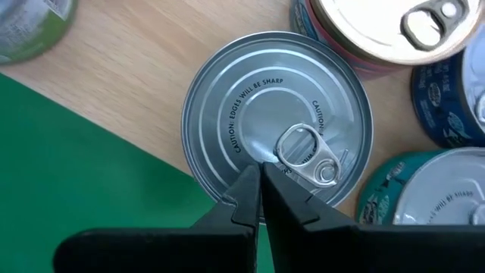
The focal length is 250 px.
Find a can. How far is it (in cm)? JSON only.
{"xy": [275, 83], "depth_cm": 11.1}
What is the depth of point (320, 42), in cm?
11.1
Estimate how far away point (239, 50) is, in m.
0.110
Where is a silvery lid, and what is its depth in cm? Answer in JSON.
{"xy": [442, 200], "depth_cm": 11.2}
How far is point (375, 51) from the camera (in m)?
0.102
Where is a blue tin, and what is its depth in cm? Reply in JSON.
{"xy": [449, 80], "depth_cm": 12.1}
